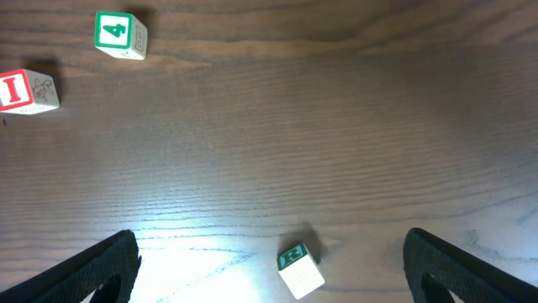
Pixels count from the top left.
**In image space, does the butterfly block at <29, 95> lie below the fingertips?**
no

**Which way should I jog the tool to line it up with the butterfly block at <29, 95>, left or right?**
left

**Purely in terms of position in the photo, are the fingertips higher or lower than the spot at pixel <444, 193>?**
lower

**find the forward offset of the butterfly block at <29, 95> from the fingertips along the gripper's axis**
roughly 145 mm

